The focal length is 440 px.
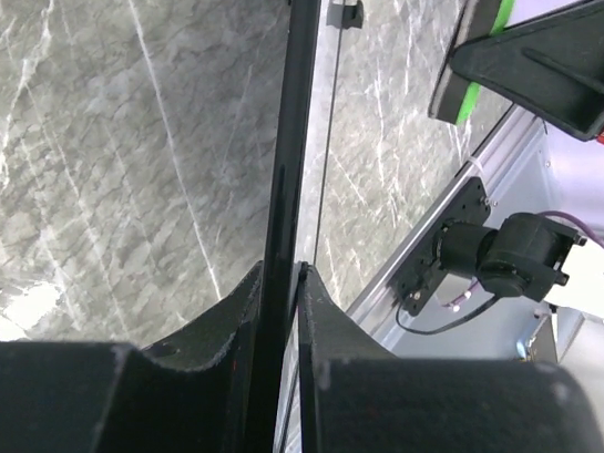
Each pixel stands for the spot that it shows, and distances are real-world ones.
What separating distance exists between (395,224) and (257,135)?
209 millimetres

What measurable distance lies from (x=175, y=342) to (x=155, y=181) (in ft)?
0.874

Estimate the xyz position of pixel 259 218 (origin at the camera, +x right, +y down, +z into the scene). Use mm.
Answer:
(-38, -7, 387)

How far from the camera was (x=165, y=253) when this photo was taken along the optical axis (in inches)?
13.34

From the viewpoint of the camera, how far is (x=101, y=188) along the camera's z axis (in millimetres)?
302

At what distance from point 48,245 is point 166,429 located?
0.984ft

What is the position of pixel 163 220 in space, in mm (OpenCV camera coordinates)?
(-106, -4, 333)

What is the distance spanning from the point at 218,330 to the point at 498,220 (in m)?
0.627

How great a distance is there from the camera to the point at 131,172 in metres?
0.313

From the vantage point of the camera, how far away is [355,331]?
0.289 feet

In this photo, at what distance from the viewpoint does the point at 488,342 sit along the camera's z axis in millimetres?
680

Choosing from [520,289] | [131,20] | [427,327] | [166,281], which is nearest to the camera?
[131,20]

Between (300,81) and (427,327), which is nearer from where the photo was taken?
(300,81)

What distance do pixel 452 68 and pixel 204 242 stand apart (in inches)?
8.96

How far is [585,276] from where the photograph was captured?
1.311 ft

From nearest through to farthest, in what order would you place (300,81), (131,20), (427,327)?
(300,81), (131,20), (427,327)

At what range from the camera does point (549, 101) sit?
0.213 m

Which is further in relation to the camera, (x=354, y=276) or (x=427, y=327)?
(x=427, y=327)

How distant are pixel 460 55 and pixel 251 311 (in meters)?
0.193

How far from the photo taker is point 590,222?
747mm

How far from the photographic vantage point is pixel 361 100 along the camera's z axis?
0.437 m

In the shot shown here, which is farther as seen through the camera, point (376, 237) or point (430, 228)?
point (430, 228)

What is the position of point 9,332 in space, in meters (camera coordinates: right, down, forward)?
(-0.192, 0.070, 0.283)
